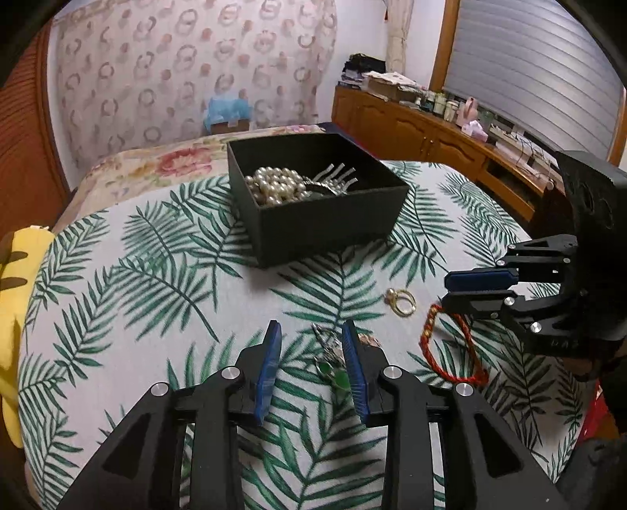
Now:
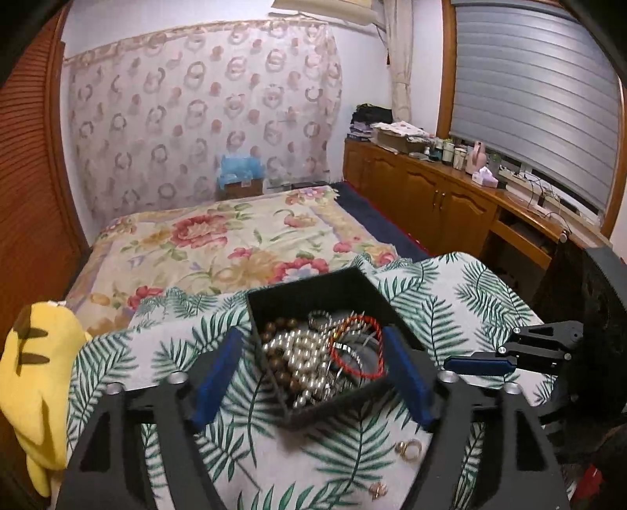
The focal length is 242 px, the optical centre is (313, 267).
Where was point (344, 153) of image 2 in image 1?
[334, 99]
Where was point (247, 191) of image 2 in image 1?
[233, 130]
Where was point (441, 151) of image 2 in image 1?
[432, 103]
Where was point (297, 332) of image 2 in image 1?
[273, 169]
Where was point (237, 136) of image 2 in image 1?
[226, 79]
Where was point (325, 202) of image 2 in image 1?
hidden
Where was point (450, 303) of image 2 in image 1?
[433, 192]
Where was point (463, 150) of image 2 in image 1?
[454, 104]
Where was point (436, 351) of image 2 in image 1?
[420, 221]
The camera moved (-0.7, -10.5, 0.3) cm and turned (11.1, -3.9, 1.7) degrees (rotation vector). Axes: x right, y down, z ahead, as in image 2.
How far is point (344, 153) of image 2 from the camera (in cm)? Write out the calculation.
In image 1: (334, 99)
Lens distortion: too large to triangulate
Depth by eye ≈ 210.1 cm
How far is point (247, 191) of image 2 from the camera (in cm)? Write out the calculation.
In image 1: (233, 130)
Lens distortion: too large to triangulate
Depth by eye ≈ 169.7 cm
